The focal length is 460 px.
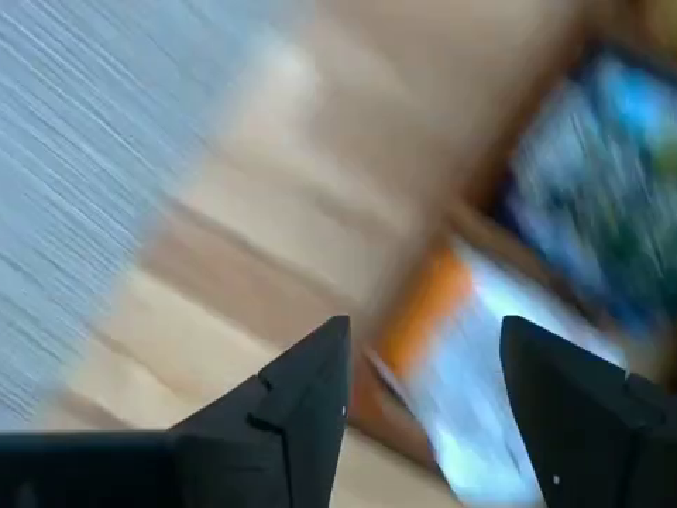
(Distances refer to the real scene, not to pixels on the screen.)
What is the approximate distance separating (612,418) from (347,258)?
0.161 m

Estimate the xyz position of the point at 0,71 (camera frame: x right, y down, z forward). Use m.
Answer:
(-0.158, -0.086, 0.233)

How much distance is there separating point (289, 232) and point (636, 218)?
0.143 m

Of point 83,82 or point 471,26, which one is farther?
point 83,82

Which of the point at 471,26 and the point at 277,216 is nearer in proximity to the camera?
the point at 471,26

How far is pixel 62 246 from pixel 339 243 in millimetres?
145

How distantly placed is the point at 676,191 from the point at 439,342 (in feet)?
0.293

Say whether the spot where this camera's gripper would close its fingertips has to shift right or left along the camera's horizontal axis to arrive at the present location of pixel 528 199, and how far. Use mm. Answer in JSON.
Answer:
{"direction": "right", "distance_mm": 40}

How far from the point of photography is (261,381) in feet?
0.237

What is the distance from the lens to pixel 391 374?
0.173m

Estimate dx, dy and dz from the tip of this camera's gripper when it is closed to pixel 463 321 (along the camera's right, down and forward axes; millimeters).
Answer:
(20, 4, 44)

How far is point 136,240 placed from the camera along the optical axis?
23.8 centimetres

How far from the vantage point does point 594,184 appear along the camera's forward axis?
0.446ft

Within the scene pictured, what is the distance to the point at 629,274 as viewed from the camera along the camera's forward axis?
0.138 metres

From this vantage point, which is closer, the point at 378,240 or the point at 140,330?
the point at 378,240

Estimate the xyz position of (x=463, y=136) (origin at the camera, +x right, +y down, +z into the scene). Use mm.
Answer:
(53, -50, 189)

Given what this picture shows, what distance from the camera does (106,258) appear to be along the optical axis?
9.65 inches

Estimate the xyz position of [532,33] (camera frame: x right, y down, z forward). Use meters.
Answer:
(0.077, -0.088, 0.173)

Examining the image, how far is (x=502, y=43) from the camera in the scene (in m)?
0.176

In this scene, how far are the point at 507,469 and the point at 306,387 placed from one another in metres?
0.109

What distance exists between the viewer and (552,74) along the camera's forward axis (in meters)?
0.174

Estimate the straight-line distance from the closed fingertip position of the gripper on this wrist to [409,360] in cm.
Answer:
6.1

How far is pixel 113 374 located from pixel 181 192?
11.3 cm

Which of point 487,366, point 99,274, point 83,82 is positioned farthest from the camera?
point 99,274

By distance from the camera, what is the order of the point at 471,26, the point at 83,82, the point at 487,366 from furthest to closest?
the point at 83,82 → the point at 471,26 → the point at 487,366

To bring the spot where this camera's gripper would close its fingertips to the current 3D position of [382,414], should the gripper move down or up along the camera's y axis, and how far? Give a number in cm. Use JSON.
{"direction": "down", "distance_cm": 6.2}

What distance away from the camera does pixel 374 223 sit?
207mm
